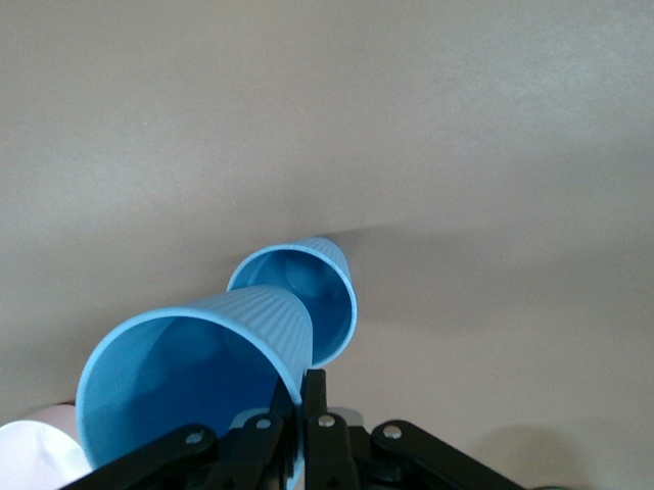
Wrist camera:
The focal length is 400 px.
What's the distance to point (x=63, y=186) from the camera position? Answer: approx. 368 mm
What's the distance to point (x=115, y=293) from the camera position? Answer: approx. 384 mm
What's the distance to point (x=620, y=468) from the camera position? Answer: approx. 351 mm
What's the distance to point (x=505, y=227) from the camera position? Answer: approx. 321 mm
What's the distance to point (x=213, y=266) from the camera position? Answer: approx. 364 mm
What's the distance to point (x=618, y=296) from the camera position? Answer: approx. 320 mm
